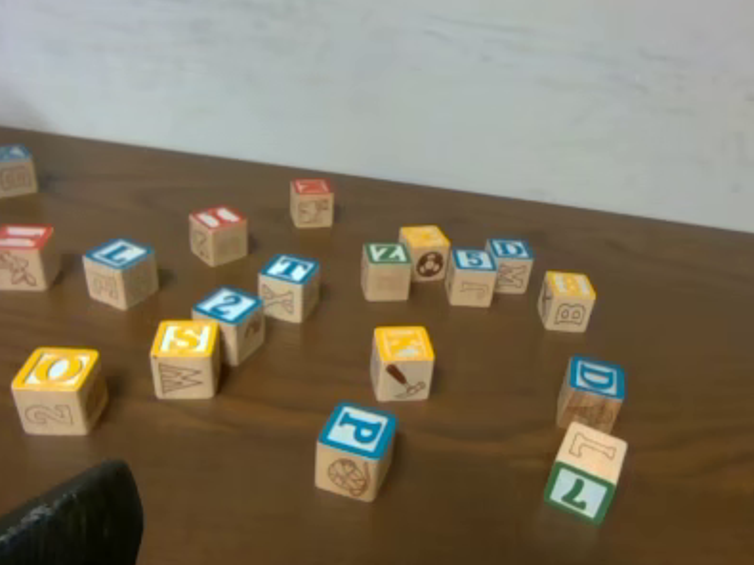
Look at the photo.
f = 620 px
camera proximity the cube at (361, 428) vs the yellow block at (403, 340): The cube.
